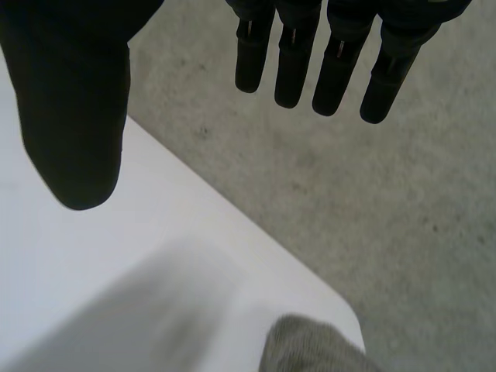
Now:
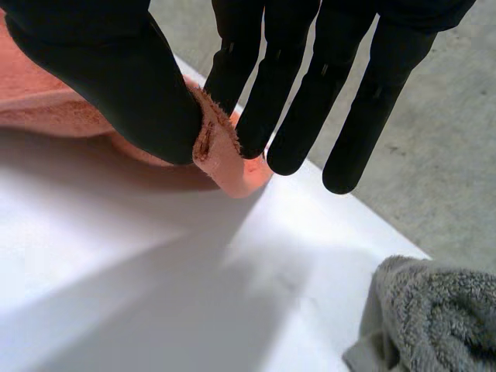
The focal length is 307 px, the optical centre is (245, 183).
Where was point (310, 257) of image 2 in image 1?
[205, 338]
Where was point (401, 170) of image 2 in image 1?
[303, 206]
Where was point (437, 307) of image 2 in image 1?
out of view
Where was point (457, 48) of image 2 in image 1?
[348, 102]
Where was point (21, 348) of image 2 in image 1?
out of view
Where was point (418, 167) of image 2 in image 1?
[316, 204]
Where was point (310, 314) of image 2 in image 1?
out of view
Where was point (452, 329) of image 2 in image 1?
out of view
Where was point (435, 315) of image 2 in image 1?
out of view
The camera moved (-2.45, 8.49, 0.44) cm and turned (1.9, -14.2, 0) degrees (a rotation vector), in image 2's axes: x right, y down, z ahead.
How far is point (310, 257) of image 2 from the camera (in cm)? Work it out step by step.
Same point in image 1: (205, 338)
Lens distortion: small
Without the rotation = (205, 338) rotated by (-1.9, 14.2, 0) degrees = (281, 351)
Parallax in y = 351 - 257 = 94 px
Pixels from centre = 351 - 183 = 168 px
Depth = (focal length * move down - pixels from centre * move ahead) / parallax = (307 * 8.49 - 168 * 0.44) / 94 = (2606.43 - 73.92) / 94 = 2532.51 / 94 = 26.9 cm
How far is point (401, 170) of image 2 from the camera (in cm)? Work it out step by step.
Same point in image 1: (303, 206)
Lens distortion: small
Without the rotation = (303, 206) rotated by (-1.9, 14.2, 0) degrees = (388, 219)
Parallax in y = 219 - 170 = 49 px
Pixels from centre = 219 - 183 = 36 px
Depth = (focal length * move down - pixels from centre * move ahead) / parallax = (307 * 8.49 - 36 * 0.44) / 49 = (2606.43 - 15.84) / 49 = 2590.59 / 49 = 52.9 cm
